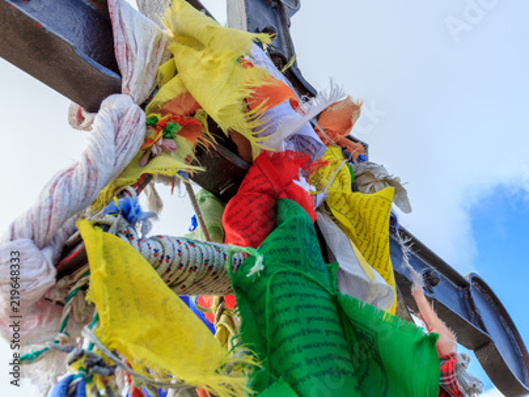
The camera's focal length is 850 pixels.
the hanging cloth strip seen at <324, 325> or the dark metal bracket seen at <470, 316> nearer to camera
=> hanging cloth strip
